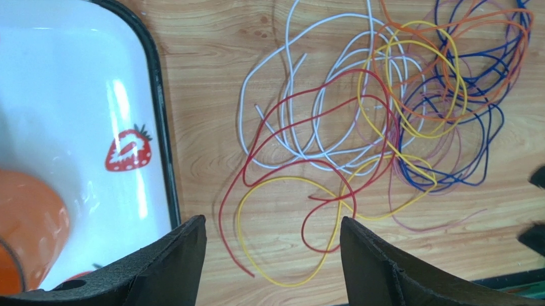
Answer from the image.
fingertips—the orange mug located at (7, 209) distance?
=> 15.9 cm
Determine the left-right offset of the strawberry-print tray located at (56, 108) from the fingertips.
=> 15.7 cm to the left
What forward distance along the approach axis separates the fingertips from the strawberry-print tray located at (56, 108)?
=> 10.8 cm
